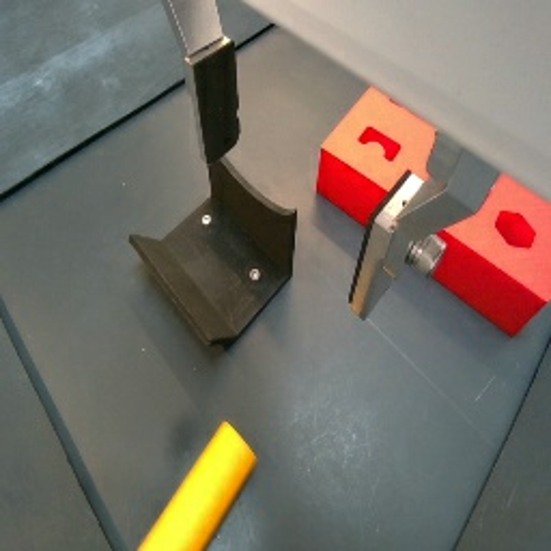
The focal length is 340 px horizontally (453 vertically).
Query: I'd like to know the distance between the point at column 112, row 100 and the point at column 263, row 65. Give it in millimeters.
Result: Approximately 220 mm
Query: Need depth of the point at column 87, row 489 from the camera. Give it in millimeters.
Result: Approximately 259 mm
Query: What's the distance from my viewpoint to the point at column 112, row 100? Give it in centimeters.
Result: Approximately 43.7 cm
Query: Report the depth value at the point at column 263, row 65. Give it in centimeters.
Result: Approximately 51.0 cm
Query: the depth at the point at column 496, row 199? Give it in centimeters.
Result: Approximately 32.6 cm
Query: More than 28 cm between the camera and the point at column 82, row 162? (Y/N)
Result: Y
